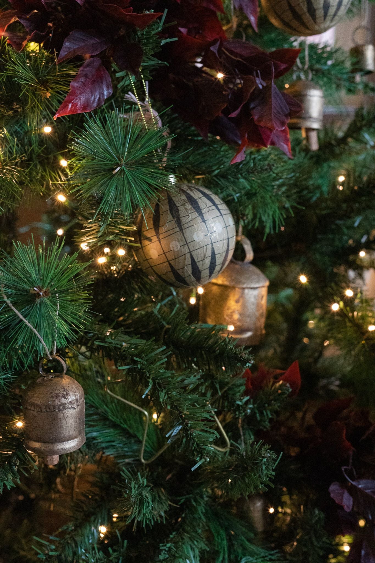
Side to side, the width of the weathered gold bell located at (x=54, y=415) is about 5 cm.
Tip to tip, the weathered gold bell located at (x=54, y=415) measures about 8 cm.
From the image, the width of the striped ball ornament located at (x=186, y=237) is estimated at 8 cm.
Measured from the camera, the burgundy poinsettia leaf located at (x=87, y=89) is 53 cm away.
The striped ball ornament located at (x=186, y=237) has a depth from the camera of 56 cm.
